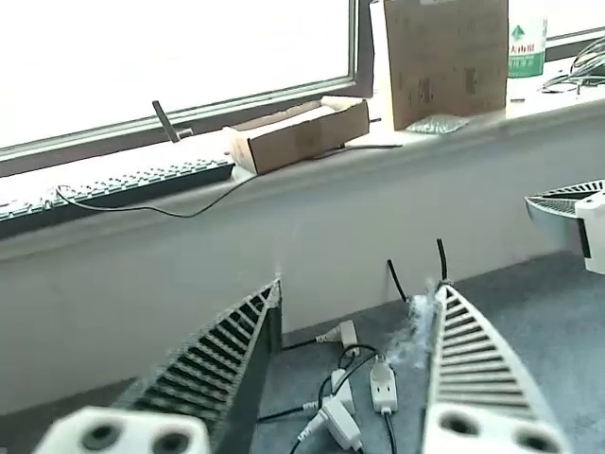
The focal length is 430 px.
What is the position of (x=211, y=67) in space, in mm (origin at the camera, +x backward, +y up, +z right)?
(-696, 261, -148)

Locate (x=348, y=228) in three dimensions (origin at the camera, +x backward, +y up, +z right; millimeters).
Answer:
(-640, 0, 69)

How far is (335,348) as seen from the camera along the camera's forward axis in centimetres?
54.3

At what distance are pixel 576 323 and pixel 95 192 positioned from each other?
1.979ft

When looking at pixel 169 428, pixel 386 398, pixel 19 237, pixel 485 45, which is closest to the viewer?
pixel 169 428

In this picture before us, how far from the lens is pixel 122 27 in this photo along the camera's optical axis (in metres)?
0.637

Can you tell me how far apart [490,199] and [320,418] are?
0.436 meters

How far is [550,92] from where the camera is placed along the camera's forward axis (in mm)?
699

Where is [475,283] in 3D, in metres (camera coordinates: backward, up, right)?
(-0.602, -0.077, 0.244)

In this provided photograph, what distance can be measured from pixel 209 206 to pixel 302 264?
0.171m

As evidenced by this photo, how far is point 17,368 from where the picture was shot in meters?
0.610

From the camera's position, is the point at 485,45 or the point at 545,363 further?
the point at 485,45

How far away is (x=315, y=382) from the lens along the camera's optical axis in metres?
0.502

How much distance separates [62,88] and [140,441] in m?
0.727

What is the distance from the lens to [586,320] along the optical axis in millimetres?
509

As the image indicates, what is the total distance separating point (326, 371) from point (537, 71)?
73.7cm

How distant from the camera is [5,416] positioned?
57.2cm

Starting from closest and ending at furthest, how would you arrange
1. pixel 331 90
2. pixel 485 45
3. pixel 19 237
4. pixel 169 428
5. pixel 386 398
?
pixel 169 428
pixel 386 398
pixel 19 237
pixel 485 45
pixel 331 90

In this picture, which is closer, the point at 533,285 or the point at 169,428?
the point at 169,428

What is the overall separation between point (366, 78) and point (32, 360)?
67.9cm

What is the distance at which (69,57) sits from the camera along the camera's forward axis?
640 mm

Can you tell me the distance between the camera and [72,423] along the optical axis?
0.239 feet
